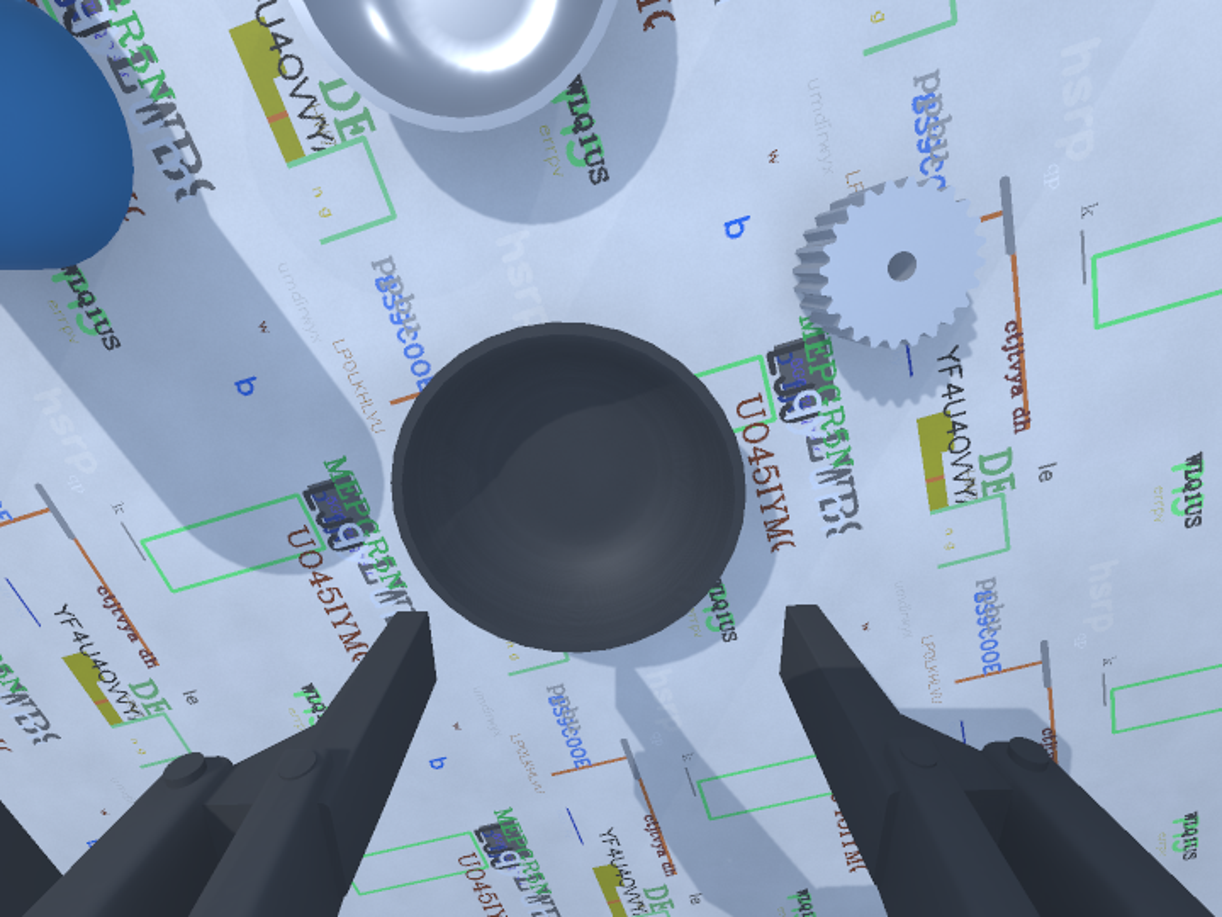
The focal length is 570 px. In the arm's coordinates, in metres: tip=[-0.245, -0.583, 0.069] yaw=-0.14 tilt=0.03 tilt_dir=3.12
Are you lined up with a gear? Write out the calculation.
Gear: pixel (864, 255)
Going straight down, the gripper lands at: (612, 511)
Gap right in the picture ~ 0.064 m
Gap up in the picture ~ 0.078 m
Picture right, in the arm's axes = (cos(yaw), sin(yaw)) = (cos(-0.14), sin(-0.14)) = (0.990, -0.140)
Picture up, in the arm's axes = (-sin(yaw), cos(yaw)) = (0.140, 0.990)
Move = gap right * picture right + gap up * picture up = 0.064 * (0.990, -0.140) + 0.078 * (0.140, 0.990) = (0.074, 0.068) m
Target = tip + move = (-0.245, -0.583) + (0.074, 0.068) = (-0.171, -0.515) m
Distance to move = sqrt(0.074**2 + 0.068**2) = 0.100 m
Lined up (within 0.02 m)? 0.100 >= 0.02, so no
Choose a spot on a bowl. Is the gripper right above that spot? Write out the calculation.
Bowl: pixel (567, 486)
Going straight down, the gripper lands at: (612, 511)
Gap right in the picture ~ -0.014 m
Gap up in the picture ~ 0.009 m
Picture right, in the arm's axes = (cos(yaw), sin(yaw)) = (cos(-0.14), sin(-0.14)) = (0.990, -0.140)
Picture up, in the arm's axes = (-sin(yaw), cos(yaw)) = (0.140, 0.990)
Move = gap right * picture right + gap up * picture up = -0.014 * (0.990, -0.140) + 0.009 * (0.140, 0.990) = (-0.013, 0.011) m
Target = tip + move = (-0.245, -0.583) + (-0.013, 0.011) = (-0.258, -0.572) m
Distance to move = sqrt((-0.013)**2 + 0.011**2) = 0.017 m
Lined up (within 0.02 m)? 0.017 < 0.02, so yes
